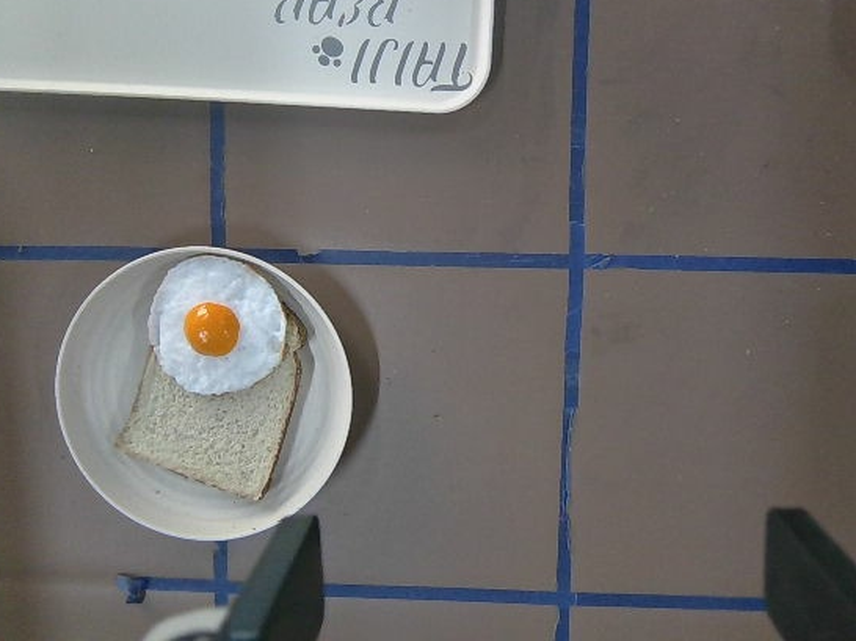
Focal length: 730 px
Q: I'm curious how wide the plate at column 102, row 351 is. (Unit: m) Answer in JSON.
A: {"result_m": 0.20}
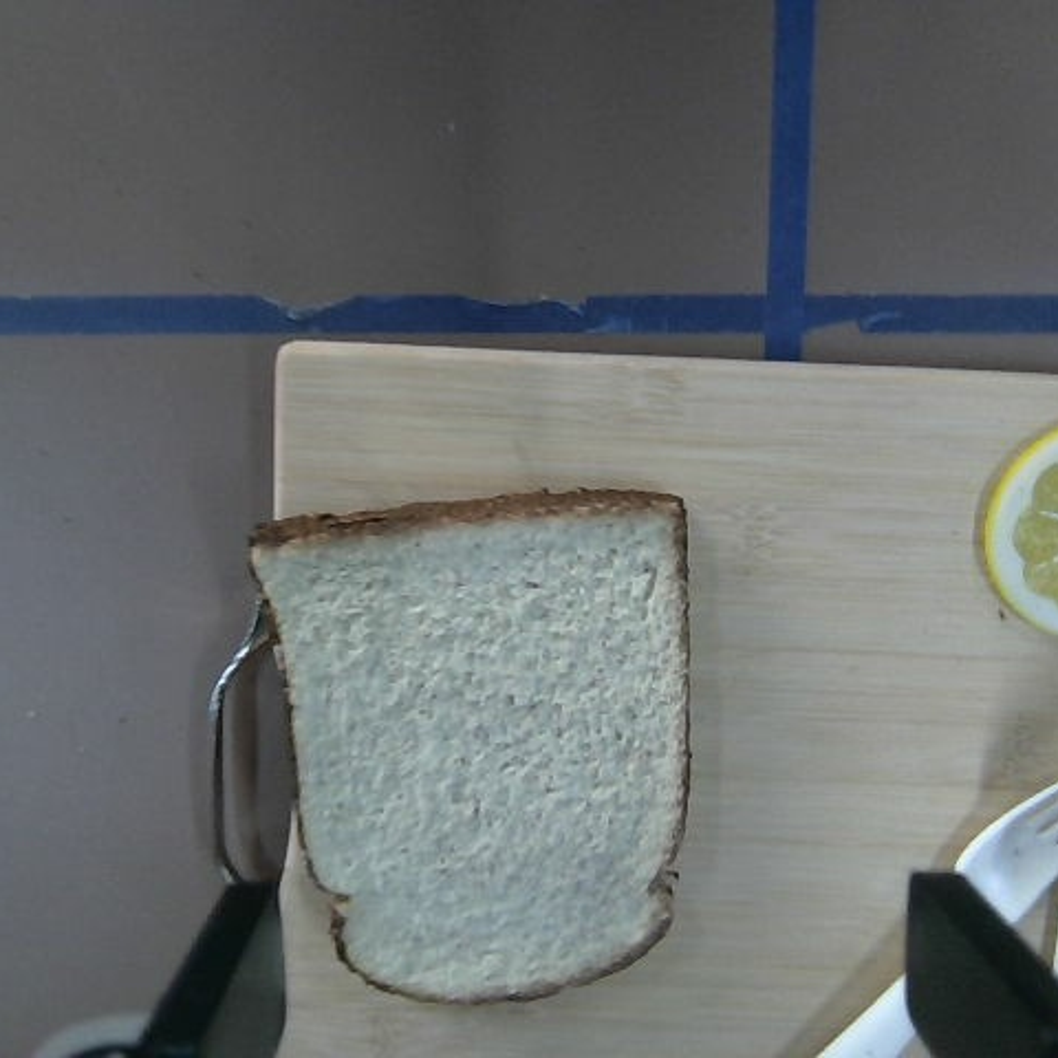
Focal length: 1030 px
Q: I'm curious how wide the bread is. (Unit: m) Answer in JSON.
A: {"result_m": 0.09}
